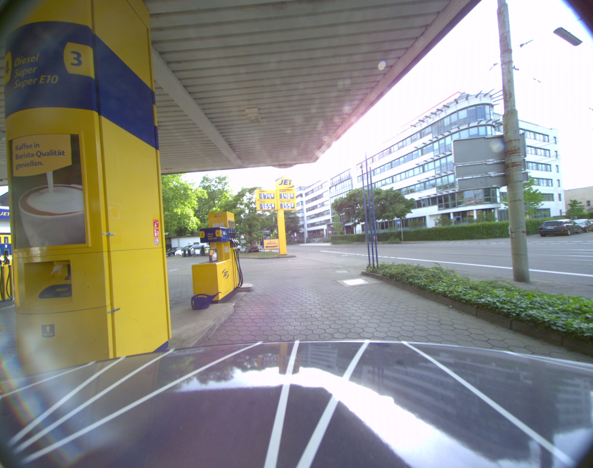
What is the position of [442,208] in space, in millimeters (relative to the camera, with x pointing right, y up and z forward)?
(24331, 4701, 35066)

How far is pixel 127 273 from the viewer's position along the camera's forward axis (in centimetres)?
221

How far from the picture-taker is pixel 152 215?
2.65m

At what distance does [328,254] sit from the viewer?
21144 millimetres

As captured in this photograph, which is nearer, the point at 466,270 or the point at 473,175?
the point at 473,175

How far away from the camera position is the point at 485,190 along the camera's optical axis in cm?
624

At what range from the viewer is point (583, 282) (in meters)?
6.34

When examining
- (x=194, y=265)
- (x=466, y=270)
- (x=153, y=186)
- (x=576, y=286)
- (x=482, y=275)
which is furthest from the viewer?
(x=194, y=265)

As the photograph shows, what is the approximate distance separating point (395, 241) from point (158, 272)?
31520 mm

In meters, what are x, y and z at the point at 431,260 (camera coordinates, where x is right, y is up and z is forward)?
(8.15, -1.45, 12.67)

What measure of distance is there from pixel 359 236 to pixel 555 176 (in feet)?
146

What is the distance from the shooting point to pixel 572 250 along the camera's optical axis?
486 inches

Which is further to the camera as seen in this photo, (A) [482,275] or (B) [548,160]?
(B) [548,160]

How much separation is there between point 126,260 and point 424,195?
143 feet

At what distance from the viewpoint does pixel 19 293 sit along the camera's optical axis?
1876 mm

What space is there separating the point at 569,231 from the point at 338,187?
150ft

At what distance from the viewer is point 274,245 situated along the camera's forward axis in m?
23.5

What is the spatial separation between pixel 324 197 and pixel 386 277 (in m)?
65.1

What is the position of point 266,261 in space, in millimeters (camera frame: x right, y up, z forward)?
(-2737, -2161, 18095)

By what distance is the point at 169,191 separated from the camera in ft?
108

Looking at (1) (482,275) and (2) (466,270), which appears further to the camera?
(2) (466,270)

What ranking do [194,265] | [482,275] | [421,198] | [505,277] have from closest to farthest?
1. [505,277]
2. [482,275]
3. [194,265]
4. [421,198]

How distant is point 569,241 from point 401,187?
2736 centimetres
